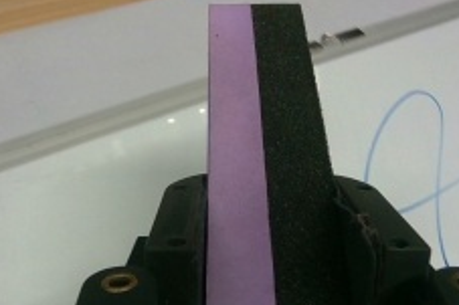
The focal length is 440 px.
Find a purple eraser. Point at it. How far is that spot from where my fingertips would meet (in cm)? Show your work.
Where the fingertips would meet: pixel (263, 227), depth ≈ 11.4 cm
Purple eraser: pixel (239, 263), depth ≈ 8.2 cm
Ahead = object depth - fingertip depth = 8.2 - 11.4 = -3.2 cm
Right of the fingertips ≈ -0.7 cm
Down from the fingertips ≈ 0.5 cm
Total distance = √(ahead² + right² + down²) = √((-3.2)² + (-0.7)² + 0.5²) = 3.3 cm
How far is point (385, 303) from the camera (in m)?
0.071
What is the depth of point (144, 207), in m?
0.197
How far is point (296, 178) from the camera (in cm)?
9.2
